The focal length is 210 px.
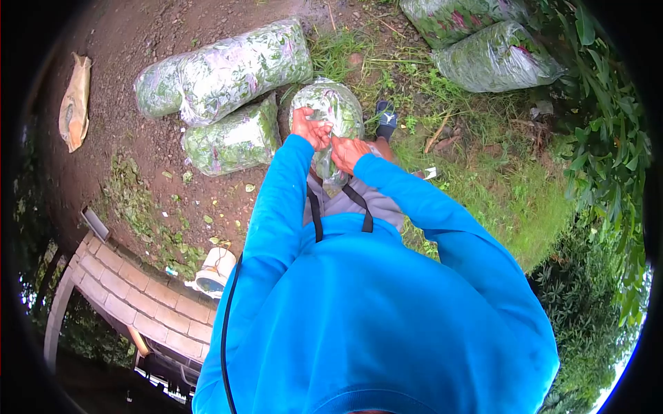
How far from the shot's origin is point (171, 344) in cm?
129.3

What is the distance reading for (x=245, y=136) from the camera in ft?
2.711

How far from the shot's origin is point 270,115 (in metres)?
0.841

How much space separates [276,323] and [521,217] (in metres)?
2.316

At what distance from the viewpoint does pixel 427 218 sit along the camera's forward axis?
0.332 meters

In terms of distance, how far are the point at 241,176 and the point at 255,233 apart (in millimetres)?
1033

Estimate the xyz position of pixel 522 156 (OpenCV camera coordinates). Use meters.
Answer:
(1.518, -0.492, 1.169)

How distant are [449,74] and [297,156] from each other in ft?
3.083

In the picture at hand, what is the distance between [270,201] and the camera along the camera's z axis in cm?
34.9

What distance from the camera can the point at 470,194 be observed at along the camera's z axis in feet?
4.327

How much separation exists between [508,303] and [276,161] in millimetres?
425

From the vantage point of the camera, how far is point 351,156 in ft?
1.579

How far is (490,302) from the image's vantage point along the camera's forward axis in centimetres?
15.4

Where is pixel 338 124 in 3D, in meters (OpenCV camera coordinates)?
(0.005, -0.240, 0.515)

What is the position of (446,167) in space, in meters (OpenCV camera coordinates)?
(0.696, -0.307, 1.188)

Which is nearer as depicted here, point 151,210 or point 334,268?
point 334,268

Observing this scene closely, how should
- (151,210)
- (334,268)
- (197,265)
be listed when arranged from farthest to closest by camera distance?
(197,265) > (151,210) > (334,268)

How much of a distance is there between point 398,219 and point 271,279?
369 millimetres

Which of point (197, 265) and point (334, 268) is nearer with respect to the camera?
point (334, 268)

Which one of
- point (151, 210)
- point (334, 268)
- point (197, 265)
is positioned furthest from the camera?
point (197, 265)

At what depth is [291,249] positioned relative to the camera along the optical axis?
1.110 feet

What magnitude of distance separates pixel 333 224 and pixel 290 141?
22.3 centimetres

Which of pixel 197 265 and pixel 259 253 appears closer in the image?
pixel 259 253
